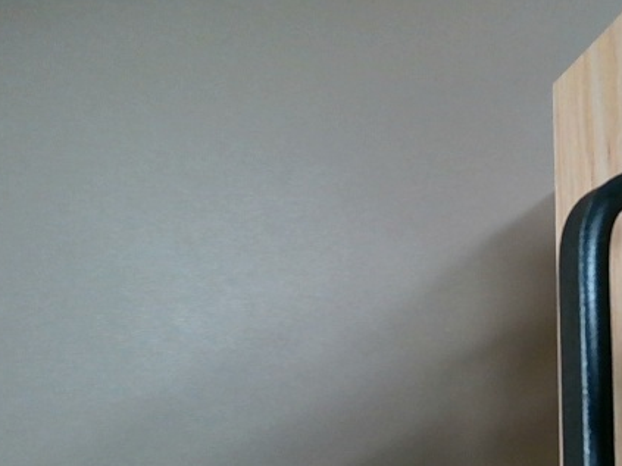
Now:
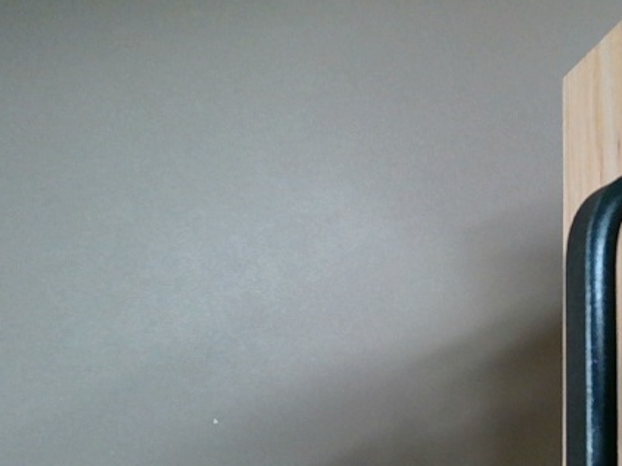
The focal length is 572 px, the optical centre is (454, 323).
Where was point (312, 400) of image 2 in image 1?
[79, 435]
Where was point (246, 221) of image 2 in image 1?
out of view
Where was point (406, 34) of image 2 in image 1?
[177, 36]
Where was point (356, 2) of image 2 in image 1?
[117, 2]
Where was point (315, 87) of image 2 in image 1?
[72, 95]
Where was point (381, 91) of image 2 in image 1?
[150, 98]
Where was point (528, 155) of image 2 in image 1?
[323, 161]
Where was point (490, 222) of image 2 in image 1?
[281, 235]
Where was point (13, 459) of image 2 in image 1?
out of view
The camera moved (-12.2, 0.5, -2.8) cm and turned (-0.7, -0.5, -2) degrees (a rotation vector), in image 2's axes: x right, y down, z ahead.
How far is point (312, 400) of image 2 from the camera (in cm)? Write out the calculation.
In image 1: (79, 435)
Lens distortion: small
With the camera's turn undone = (79, 435) rotated by (0.7, 0.5, 2) degrees = (83, 414)
Disparity in x = 83 - 312 = -229 px
Pixels from centre = 83 - 454 = -371 px
Depth = (focal length * move right - pixels from centre * move ahead) / disparity = (572 * (-12.2) - (-371) * (-2.8)) / (-229) = (-6978.4 - 1038.8) / (-229) = -8017.2 / (-229) = 35.0 cm
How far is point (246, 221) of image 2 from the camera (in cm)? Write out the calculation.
In image 1: out of view, so can't triangulate
Estimated depth: about 33.8 cm
